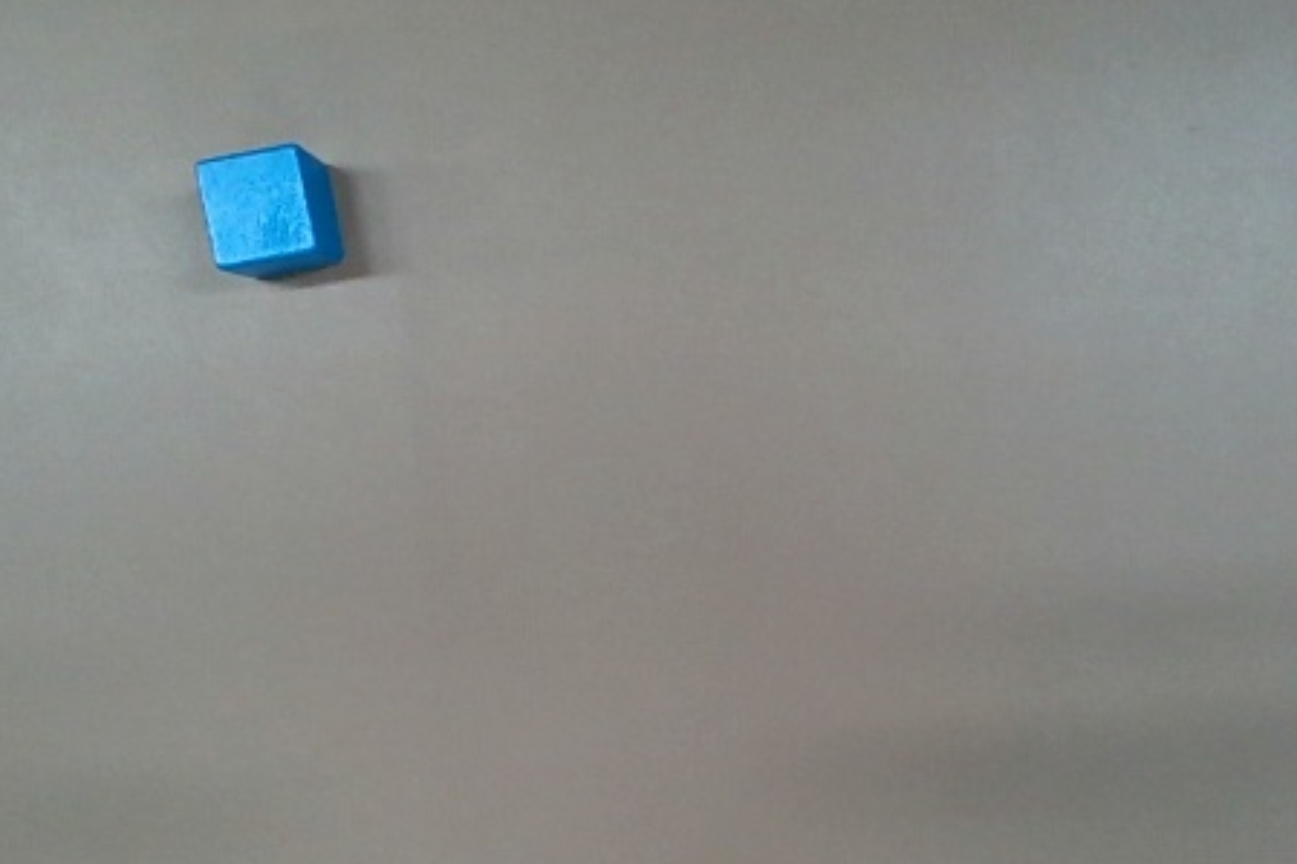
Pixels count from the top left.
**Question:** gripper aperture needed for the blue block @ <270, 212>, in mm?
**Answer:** 64

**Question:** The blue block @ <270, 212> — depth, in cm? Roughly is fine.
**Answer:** 51

